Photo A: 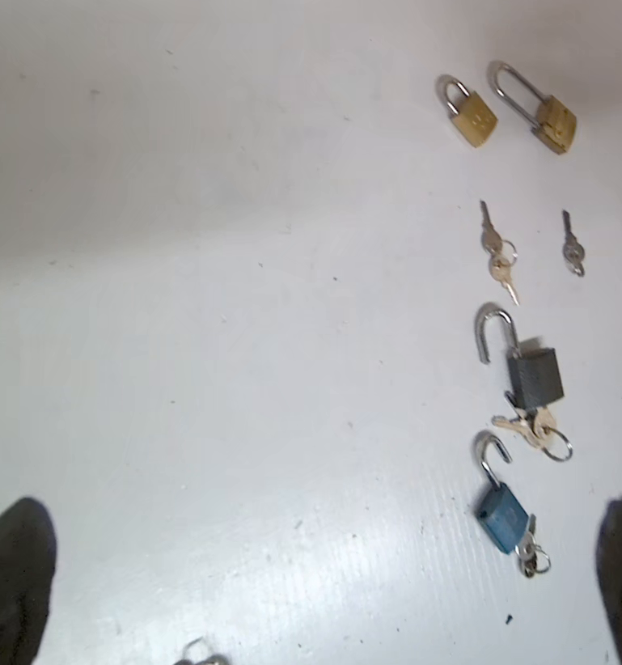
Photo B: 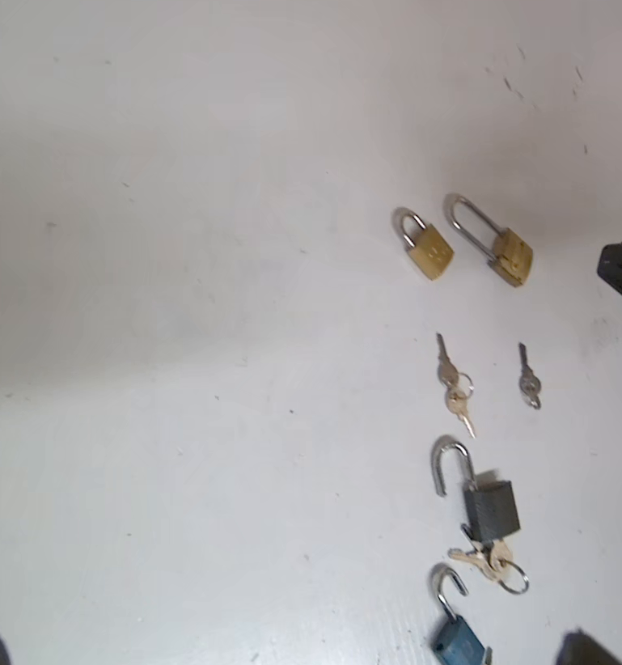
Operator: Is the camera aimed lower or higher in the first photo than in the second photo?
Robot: Lower.
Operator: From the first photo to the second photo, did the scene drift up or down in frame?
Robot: Down.
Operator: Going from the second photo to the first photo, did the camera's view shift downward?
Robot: Yes.
